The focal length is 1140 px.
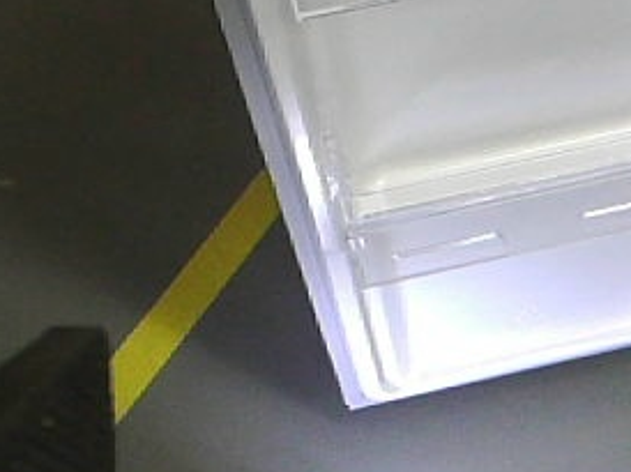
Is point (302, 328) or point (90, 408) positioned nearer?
point (90, 408)

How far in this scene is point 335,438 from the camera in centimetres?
118.4

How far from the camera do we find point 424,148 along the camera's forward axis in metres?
0.793

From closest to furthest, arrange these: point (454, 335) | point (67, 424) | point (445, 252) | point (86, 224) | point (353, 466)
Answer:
1. point (67, 424)
2. point (445, 252)
3. point (454, 335)
4. point (353, 466)
5. point (86, 224)

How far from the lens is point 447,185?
0.804 metres

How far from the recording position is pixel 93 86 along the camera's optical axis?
147.5cm

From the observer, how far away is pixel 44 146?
1.430m

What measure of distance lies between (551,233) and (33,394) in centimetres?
74.9

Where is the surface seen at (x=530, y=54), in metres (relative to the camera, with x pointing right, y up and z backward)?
(0.139, 0.117, -0.722)

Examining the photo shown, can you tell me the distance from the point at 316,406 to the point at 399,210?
46.3 centimetres

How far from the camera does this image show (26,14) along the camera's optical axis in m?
1.559

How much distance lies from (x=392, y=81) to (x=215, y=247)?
0.620 m

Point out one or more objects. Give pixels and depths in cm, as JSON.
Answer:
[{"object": "open door", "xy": [491, 77], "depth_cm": 73.7}]

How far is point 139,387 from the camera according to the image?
49.16 inches

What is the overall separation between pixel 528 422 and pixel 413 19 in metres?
0.590

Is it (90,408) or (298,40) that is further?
(298,40)

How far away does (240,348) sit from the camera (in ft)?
4.114

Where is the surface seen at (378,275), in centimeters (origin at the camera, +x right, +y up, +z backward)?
(4.7, -3.0, -84.9)
